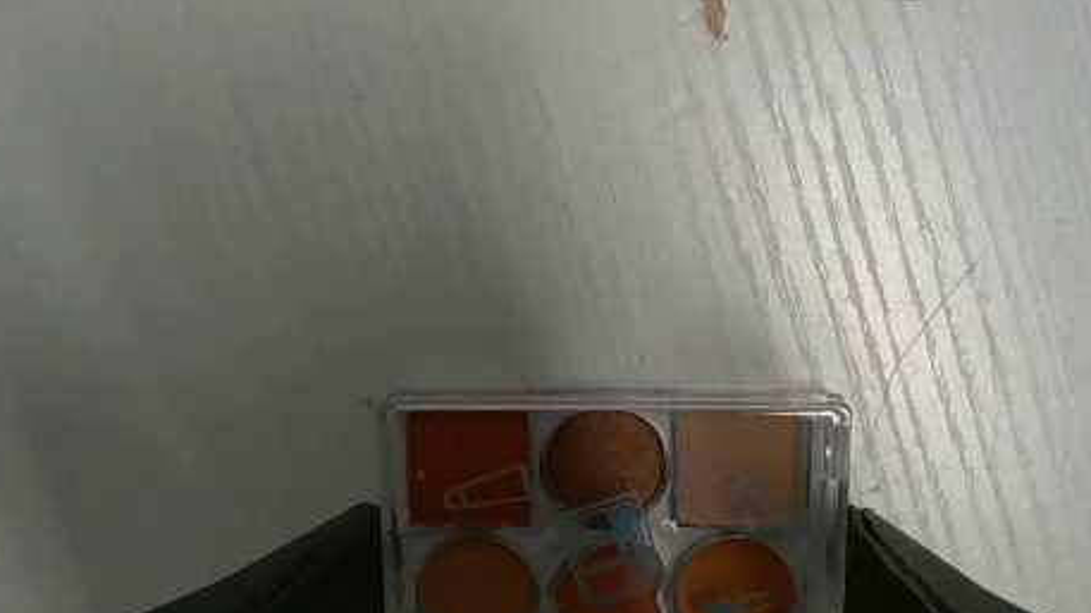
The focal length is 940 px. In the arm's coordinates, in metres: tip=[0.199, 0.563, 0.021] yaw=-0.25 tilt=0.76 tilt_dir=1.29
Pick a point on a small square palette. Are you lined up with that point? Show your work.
Small square palette: pixel (612, 597)
Spot straight below the gripper: (615, 530)
Gap right in the picture ≈ 0.000 m
Gap up in the picture ≈ -0.007 m
Picture right, in the arm's axes = (cos(yaw), sin(yaw)) = (cos(-0.25), sin(-0.25)) = (0.969, -0.247)
Picture up, in the arm's axes = (-sin(yaw), cos(yaw)) = (0.247, 0.969)
Move = gap right × picture right + gap up × picture up = 0.000 × (0.969, -0.247) + (-0.007) × (0.247, 0.969) = (-0.002, -0.007) m
Goal = tip + move = (0.199, 0.563) + (-0.002, -0.007) = (0.197, 0.556) m
Length of the move = √((-0.002)² + (-0.007)²) = 0.007 m
Lined up (within 0.02 m)? 0.007 < 0.02, so yes
